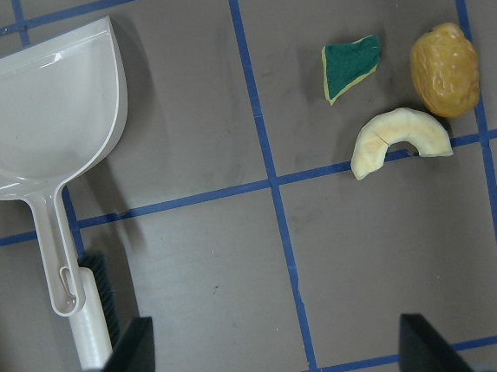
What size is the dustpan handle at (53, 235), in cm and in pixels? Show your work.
Real size ≈ 12.8 cm
Endpoints: (43, 191), (71, 314)
Size in pixels = √((71 − 43)² + (314 − 191)²) = 126 px
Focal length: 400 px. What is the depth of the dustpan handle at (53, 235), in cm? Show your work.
Distance = focal length × real size ÷ size in pixels = 400 × 12.8 ÷ 126 = 40.6 cm
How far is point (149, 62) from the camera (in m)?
0.45
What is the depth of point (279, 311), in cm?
47.9
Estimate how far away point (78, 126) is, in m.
0.47
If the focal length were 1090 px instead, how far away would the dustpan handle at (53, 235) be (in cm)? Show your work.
Distance = focal length × real size ÷ size in pixels = 1090 × 12.8 ÷ 126 = 110.7 cm
